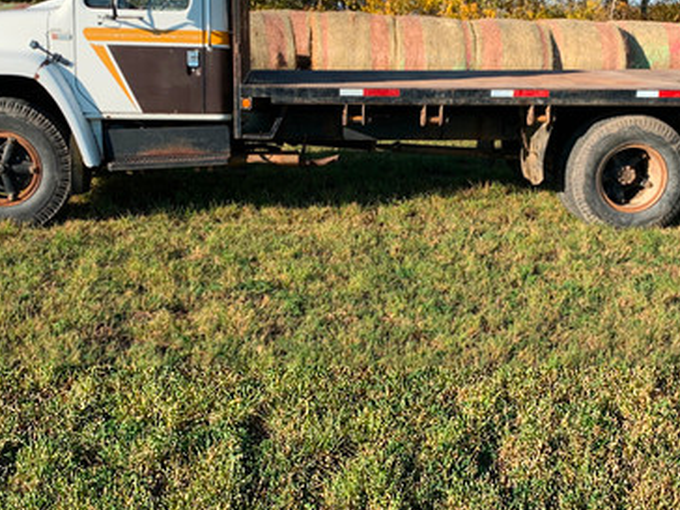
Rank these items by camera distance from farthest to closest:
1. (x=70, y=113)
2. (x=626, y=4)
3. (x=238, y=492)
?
1. (x=626, y=4)
2. (x=70, y=113)
3. (x=238, y=492)

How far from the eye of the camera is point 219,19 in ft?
19.4

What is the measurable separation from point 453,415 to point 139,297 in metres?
2.20

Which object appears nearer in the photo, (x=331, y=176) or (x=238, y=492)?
(x=238, y=492)

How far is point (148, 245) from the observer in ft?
18.7

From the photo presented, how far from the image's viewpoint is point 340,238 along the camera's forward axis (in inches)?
235

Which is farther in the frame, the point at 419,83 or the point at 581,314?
the point at 419,83

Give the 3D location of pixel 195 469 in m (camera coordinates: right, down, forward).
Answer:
(-0.56, 0.83, 3.06)

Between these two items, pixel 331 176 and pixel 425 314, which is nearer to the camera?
pixel 425 314

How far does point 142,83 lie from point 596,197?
381cm

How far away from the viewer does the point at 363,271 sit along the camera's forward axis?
17.1ft

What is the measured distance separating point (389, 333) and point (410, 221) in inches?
89.1

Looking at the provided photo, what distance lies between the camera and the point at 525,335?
4264 millimetres

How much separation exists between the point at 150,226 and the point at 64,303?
5.17 feet

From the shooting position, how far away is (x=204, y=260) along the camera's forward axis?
5414 millimetres

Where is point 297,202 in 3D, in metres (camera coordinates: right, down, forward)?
(-0.38, -0.48, 6.98)

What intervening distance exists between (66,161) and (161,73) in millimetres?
1020

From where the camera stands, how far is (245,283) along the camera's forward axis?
5.02 metres

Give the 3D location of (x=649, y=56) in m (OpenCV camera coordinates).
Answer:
(6.26, -4.00, 14.96)

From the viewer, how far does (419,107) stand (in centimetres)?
633

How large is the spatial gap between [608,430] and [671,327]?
1.33 m

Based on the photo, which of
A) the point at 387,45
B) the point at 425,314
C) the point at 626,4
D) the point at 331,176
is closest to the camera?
the point at 425,314

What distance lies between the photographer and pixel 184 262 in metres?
5.35
